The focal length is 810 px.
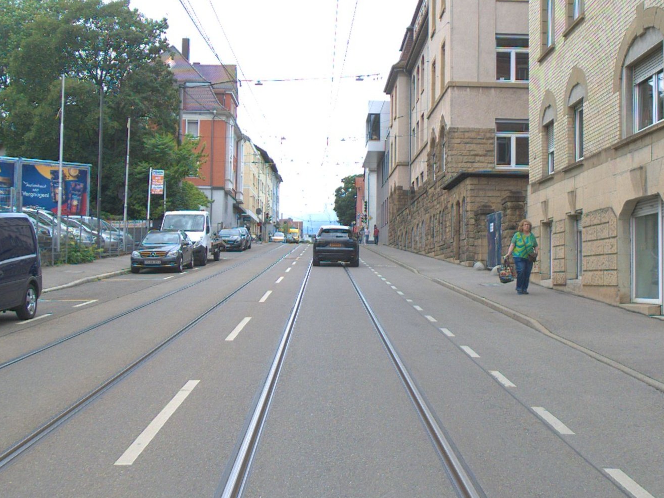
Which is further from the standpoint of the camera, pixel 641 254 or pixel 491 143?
pixel 491 143

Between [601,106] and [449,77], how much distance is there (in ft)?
72.4

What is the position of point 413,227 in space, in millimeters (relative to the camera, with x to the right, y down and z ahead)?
(5448, -1379, 53866)

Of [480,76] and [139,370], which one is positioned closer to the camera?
[139,370]

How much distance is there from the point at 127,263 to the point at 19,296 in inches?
747

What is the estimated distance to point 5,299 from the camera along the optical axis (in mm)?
12794

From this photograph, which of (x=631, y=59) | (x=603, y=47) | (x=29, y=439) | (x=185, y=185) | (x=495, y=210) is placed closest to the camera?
(x=29, y=439)

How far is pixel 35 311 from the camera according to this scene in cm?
1413

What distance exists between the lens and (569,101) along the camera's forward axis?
19704 mm

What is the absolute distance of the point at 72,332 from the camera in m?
12.2

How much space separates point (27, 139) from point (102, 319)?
3478 centimetres

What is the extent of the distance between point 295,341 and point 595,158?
9355 mm

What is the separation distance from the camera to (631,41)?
51.3 feet

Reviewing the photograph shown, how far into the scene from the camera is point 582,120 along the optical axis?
19.7 metres

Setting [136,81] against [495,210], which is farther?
[136,81]

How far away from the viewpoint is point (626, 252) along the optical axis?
52.9 ft

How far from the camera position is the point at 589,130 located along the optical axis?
18181mm

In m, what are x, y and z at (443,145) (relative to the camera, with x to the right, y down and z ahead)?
(5.72, -5.09, 41.44)

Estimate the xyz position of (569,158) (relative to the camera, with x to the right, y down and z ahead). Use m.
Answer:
(5.82, -2.12, 19.69)

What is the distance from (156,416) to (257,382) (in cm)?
174

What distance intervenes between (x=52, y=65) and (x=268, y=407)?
4667 centimetres

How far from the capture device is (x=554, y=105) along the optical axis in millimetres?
20969

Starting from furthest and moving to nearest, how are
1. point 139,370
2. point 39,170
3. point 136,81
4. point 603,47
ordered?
point 136,81
point 39,170
point 603,47
point 139,370
